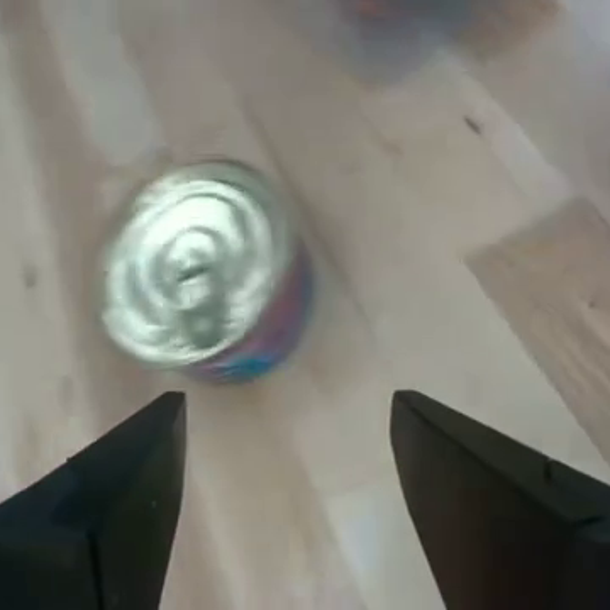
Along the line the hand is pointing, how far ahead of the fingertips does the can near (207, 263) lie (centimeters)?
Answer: 10.2 cm
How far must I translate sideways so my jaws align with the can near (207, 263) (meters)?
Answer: left: 0.025 m
